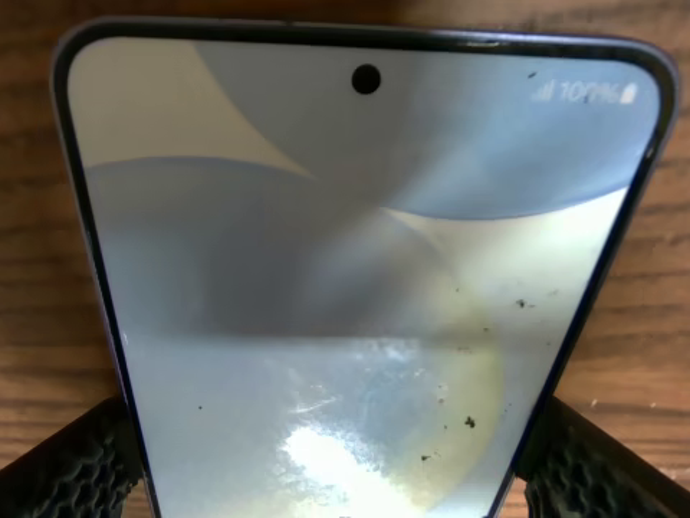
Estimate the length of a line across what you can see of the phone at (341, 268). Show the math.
Actual size ≈ 7.8 cm
Endpoints: (94, 268), (607, 268)
Size in the image = 607 - 94 = 513 px
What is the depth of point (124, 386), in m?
0.084
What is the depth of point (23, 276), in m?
0.079
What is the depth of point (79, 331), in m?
0.085
